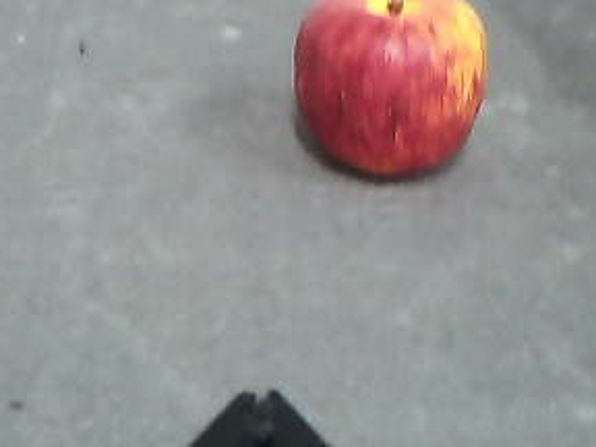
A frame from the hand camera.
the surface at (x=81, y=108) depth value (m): 0.421
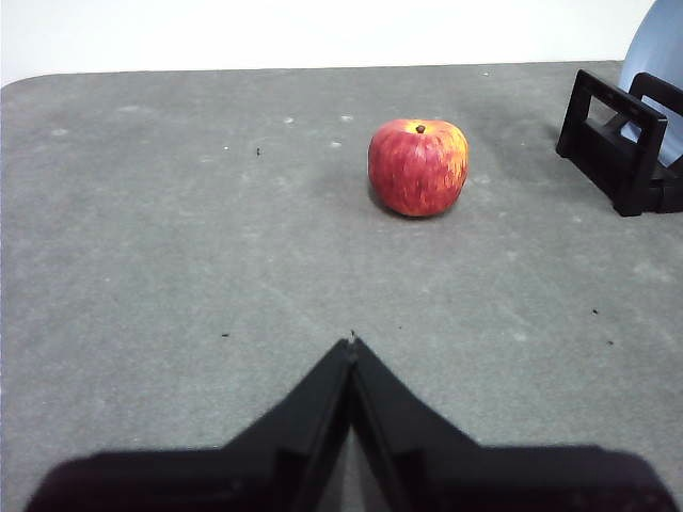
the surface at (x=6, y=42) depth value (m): 0.650
